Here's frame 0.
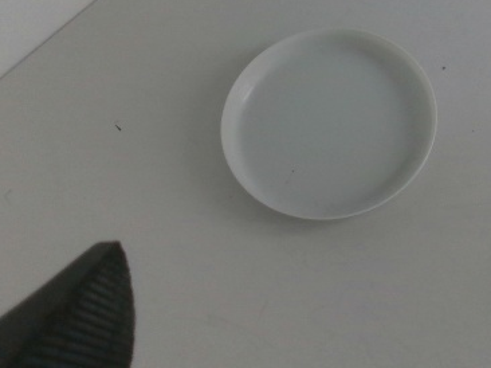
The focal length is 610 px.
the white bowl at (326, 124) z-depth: 0.550 metres.
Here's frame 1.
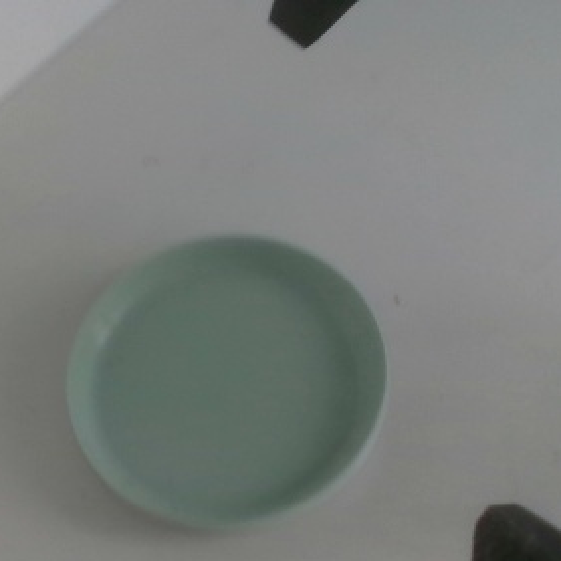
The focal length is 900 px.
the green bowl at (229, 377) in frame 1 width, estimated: 0.191 metres.
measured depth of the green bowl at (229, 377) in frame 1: 0.553 metres.
